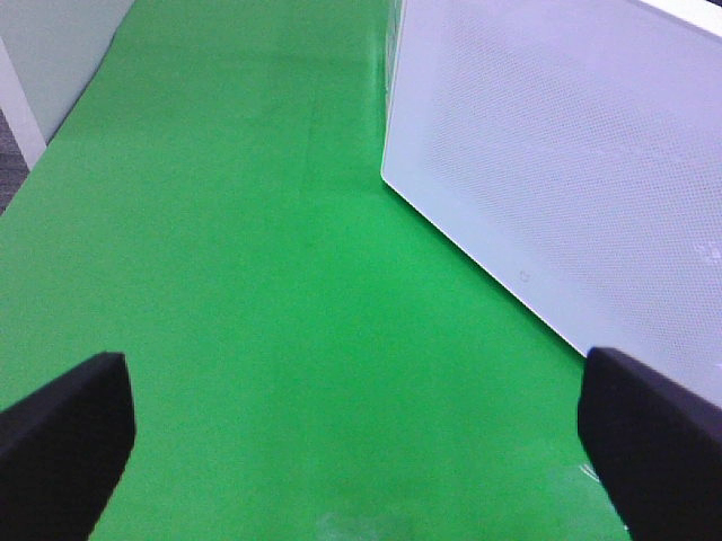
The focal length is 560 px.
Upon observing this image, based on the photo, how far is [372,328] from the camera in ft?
1.442

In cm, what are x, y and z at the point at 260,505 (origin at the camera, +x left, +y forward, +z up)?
(6.1, 34.7, -16.0)

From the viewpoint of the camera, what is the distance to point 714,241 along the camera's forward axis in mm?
308

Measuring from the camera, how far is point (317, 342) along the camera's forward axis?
428mm

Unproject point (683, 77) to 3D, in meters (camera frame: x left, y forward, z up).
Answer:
(-0.166, 0.287, 0.086)

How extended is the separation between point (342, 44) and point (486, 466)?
0.565m

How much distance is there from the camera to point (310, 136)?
0.604 meters

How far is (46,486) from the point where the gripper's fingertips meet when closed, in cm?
5.9

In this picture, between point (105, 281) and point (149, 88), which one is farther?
point (149, 88)

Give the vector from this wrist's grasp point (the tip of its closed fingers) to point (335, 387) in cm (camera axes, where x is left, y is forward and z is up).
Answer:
(1.7, 28.2, -7.1)

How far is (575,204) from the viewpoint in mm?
374

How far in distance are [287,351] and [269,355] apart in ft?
0.045

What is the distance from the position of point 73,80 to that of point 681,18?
23.40 inches

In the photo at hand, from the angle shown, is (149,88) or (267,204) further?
(149,88)

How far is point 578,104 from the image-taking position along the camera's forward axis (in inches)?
13.51

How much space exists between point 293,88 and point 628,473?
2.032ft

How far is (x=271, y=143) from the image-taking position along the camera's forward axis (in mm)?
591

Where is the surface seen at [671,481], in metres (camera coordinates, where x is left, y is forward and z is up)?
(-0.051, 0.092, -0.039)

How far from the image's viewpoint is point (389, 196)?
0.545 meters

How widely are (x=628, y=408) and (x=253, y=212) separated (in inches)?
17.64

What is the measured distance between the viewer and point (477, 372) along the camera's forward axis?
0.418 meters

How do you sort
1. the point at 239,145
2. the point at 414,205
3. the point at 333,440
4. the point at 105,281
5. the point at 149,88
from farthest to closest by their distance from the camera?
the point at 149,88 > the point at 239,145 > the point at 414,205 > the point at 105,281 > the point at 333,440

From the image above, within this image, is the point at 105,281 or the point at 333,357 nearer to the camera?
the point at 333,357

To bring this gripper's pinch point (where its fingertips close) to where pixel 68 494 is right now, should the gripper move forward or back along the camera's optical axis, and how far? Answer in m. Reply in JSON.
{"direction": "back", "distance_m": 0.025}

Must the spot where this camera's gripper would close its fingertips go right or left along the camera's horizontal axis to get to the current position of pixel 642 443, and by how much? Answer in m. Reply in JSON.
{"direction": "right", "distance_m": 0.050}

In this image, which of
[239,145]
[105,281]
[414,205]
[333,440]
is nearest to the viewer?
[333,440]

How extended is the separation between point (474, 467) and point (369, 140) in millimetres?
356
